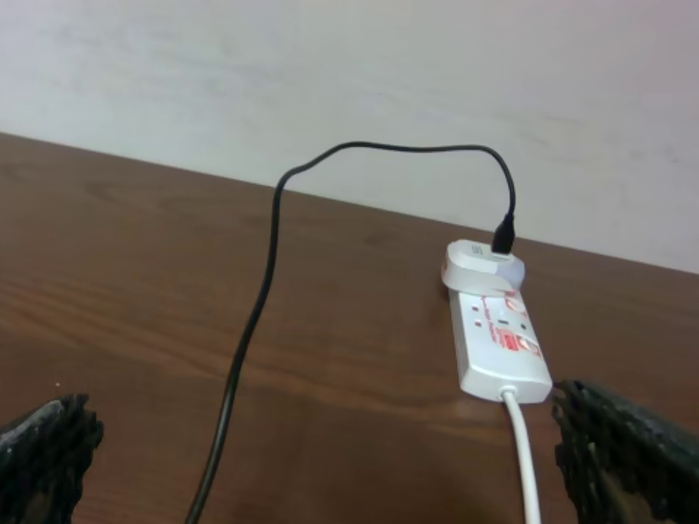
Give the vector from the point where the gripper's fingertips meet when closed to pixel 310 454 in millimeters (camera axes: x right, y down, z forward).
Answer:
(-16, 82, 188)

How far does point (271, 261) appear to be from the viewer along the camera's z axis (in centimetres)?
45.9

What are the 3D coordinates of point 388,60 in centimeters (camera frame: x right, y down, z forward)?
(4.3, -23.1, 54.4)

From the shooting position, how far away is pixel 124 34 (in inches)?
21.53

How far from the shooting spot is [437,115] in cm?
57.0

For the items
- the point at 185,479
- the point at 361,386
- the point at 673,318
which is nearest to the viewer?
the point at 185,479

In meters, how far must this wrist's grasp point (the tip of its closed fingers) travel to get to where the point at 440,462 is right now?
0.229

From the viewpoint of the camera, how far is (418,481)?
28.2 centimetres

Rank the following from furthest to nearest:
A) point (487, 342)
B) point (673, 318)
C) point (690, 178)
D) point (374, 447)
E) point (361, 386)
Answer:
point (690, 178) → point (673, 318) → point (487, 342) → point (361, 386) → point (374, 447)

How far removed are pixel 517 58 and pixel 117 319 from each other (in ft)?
1.610

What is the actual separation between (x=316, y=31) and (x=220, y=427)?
0.444 metres

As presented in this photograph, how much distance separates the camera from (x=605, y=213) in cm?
61.3

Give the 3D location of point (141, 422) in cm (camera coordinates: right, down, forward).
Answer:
(-12.7, 9.8, 27.9)

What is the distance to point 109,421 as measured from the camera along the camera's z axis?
0.900 ft

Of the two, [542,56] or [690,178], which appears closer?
[542,56]

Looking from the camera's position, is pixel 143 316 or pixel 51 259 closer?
pixel 143 316

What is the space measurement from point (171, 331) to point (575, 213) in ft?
1.669

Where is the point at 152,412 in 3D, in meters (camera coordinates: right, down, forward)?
(-0.124, 0.094, 0.287)

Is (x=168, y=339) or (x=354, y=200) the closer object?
(x=168, y=339)

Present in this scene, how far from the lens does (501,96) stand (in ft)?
1.825

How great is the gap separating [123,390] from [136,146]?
419 mm

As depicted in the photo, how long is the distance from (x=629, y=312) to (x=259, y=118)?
0.465 m

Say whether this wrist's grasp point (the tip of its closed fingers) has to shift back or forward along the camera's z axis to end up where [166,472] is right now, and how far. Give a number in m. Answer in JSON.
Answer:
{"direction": "forward", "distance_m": 0.160}

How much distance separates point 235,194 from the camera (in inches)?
22.94

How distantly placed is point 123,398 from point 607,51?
1.899 ft

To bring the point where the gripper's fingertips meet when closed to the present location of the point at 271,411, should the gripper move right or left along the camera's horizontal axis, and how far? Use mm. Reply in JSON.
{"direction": "left", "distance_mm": 44}

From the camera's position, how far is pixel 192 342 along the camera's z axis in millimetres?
345
